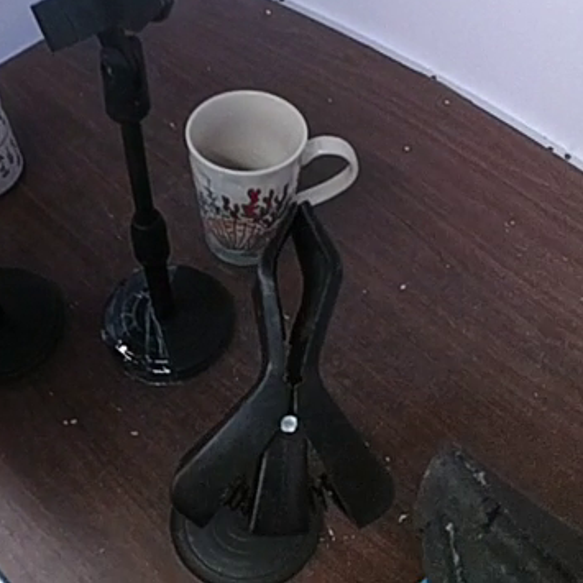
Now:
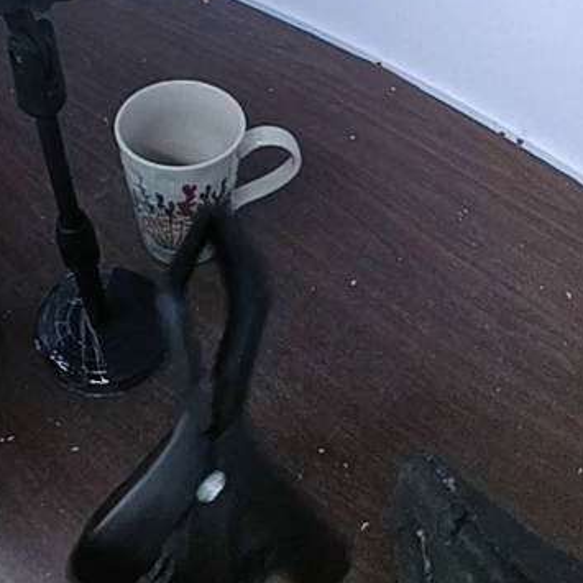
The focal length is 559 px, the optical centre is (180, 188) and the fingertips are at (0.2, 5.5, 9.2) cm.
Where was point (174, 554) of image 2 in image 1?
[253, 480]
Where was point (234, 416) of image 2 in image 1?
[310, 368]
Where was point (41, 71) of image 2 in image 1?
[130, 82]
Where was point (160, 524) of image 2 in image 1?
[248, 452]
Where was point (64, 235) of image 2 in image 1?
[138, 231]
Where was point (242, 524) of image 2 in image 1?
[310, 458]
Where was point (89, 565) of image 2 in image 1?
[193, 485]
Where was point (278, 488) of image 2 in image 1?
[342, 427]
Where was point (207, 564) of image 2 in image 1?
[281, 487]
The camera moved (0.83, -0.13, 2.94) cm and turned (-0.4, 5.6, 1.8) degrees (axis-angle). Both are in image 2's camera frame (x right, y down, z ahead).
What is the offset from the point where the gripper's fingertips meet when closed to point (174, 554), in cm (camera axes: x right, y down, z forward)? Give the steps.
Same point in image 1: (253, 480)
Lens distortion: too large to triangulate
Depth ≈ 8.5 cm
Right of the camera ≈ -0.1 cm
Down from the camera ≈ 6.5 cm
From the fingertips = (right, down, depth) - fingertips = (-0.1, 6.5, 8.5) - (0.2, 5.5, 9.2) = (-0.3, 1.0, -0.7) cm
Between the fingers? yes
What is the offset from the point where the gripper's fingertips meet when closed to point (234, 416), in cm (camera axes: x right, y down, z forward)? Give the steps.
Same point in image 1: (310, 368)
Lens distortion: large, but it mostly cancels out here
With the camera's turn undone = (310, 368) rotated by (0.4, -5.6, -1.8) degrees = (259, 357)
Shift in y = 357 - 416 = -59 px
Pixels from centre = 357 - 188 = 169 px
Depth = (focal length * move down - pixels from centre * move ahead) / shift = (559 * (-0.13) - 169 * 2.94) / (-59) = (-72.67 - 496.86) / (-59) = -569.53 / (-59) = 9.7 cm
Right of the camera ≈ 1.0 cm
Down from the camera ≈ 4.2 cm
From the fingertips = (right, down, depth) - fingertips = (1.0, 4.2, 9.7) - (0.2, 5.5, 9.2) = (0.8, -1.3, 0.5) cm
Between the fingers? maybe
